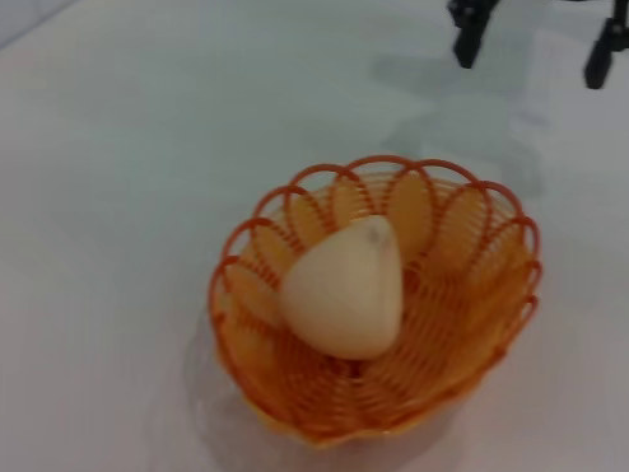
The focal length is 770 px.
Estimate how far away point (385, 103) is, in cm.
55.1
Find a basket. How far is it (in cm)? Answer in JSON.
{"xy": [469, 238], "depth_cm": 39.0}
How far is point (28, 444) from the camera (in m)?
0.32
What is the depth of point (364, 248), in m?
0.34
